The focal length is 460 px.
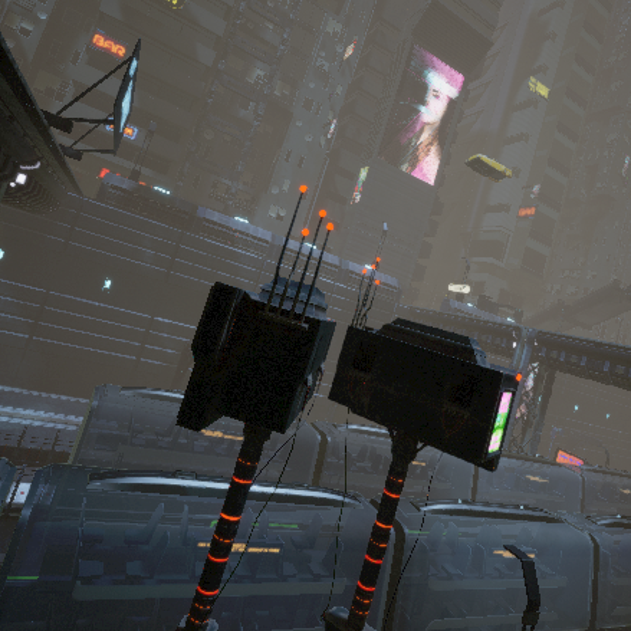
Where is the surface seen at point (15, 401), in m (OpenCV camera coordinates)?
(-16.08, 4.48, 27.58)

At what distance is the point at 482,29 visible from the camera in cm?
4866

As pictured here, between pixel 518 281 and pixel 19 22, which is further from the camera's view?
pixel 518 281

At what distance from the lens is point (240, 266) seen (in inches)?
1324

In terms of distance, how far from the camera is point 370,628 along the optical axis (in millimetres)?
7373

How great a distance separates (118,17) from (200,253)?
2172 cm

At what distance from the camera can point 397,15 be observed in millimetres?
50672

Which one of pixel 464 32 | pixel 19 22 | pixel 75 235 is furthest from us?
pixel 464 32

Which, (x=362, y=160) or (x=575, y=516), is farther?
(x=362, y=160)

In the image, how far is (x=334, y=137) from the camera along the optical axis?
4832 centimetres

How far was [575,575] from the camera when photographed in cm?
1551

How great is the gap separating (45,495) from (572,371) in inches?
996

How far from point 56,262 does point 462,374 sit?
29.4m

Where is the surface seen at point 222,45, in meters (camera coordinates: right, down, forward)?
(-8.76, -25.88, 42.79)

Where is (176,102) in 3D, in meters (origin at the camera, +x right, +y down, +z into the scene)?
(-11.85, -18.51, 39.67)

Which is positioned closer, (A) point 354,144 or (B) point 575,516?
(B) point 575,516

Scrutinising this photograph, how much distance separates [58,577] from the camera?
10011mm

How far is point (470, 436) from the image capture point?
626cm

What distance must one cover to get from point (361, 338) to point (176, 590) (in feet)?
21.1

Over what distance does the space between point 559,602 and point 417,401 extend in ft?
46.4

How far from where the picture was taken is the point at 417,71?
221ft

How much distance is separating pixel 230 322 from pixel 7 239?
29.4 meters

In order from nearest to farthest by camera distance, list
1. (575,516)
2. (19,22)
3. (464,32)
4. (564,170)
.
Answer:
(575,516) → (19,22) → (464,32) → (564,170)
